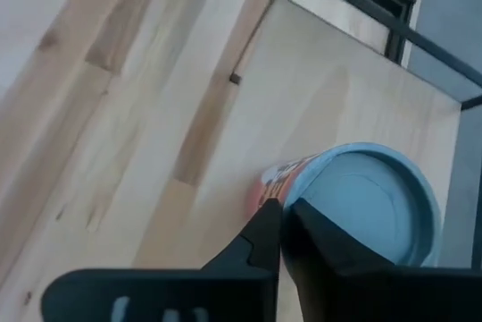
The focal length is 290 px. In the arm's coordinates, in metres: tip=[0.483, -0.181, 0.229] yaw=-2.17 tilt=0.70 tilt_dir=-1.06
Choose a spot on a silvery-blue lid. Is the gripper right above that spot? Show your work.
Silvery-blue lid: pixel (369, 205)
Spot straight below the gripper: (229, 221)
Error right in the picture ~ 0.040 m
Error up in the picture ~ 0.004 m
Picture right, in the arm's axes = (cos(yaw), sin(yaw)) = (cos(-2.17), sin(-2.17)) = (-0.564, -0.826)
Picture up, in the arm's axes = (-sin(yaw), cos(yaw)) = (0.826, -0.564)
Move = error right * picture right + error up * picture up = 0.040 * (-0.564, -0.826) + 0.004 * (0.826, -0.564) = (-0.019, -0.035) m
Goal = tip + move = (0.483, -0.181) + (-0.019, -0.035) = (0.464, -0.216) m
Length of the move = sqrt((-0.019)**2 + (-0.035)**2) = 0.040 m
Lined up (within 0.02 m)? 0.040 >= 0.02, so no
